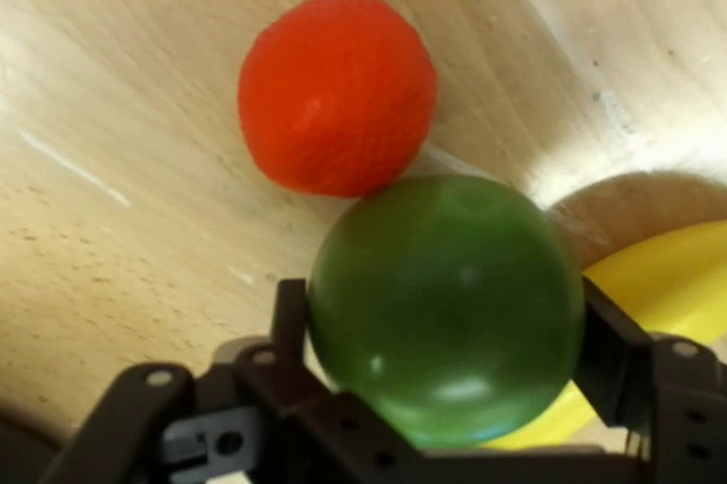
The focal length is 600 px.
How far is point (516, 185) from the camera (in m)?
0.170
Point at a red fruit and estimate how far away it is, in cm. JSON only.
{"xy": [336, 74], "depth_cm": 12.3}
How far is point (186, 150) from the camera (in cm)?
16.6
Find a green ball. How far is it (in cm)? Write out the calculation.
Pixel: (445, 284)
Endpoints: (338, 221), (561, 388)
Span in the image = √((561 − 338)² + (388 − 221)²) = 279 px
Physical span ≈ 6.6 cm
Depth = focal length × physical span ÷ span in the image = 600 × 6.6 ÷ 279 = 14.2 cm
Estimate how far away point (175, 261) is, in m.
0.188
